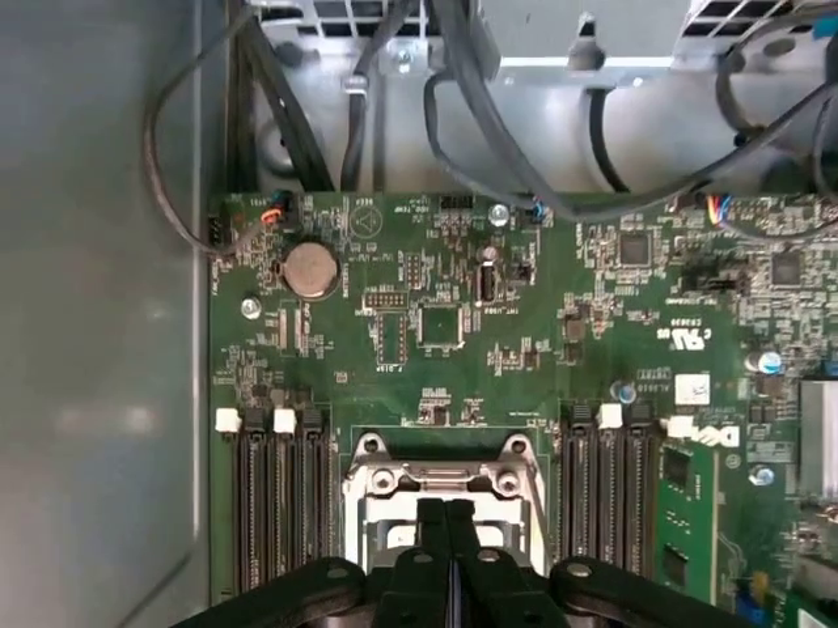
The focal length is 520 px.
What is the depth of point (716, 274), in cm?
19.6
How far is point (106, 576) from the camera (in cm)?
13.9
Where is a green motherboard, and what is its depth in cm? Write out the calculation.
Location: (644, 343)
Edge pixels: (211, 395), (799, 406)
Size in pixels = √((799 - 211)² + (406 - 395)²) = 588 px
True size ≈ 22.5 cm
Depth = focal length × true size / size in pixels = 520 × 22.5 / 588 = 19.9 cm
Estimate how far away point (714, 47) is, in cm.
20.8
